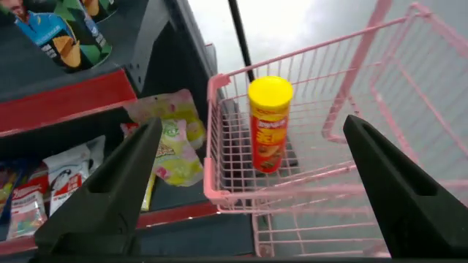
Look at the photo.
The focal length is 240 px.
For the yellow-lidded can at x=270, y=88, the width is 59 millimeters.
